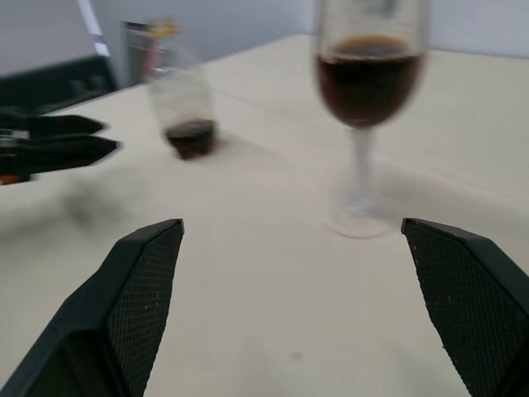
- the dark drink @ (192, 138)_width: 2.1 in
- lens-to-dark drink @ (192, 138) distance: 15.3 in
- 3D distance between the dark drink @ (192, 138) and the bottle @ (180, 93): 2.1 in
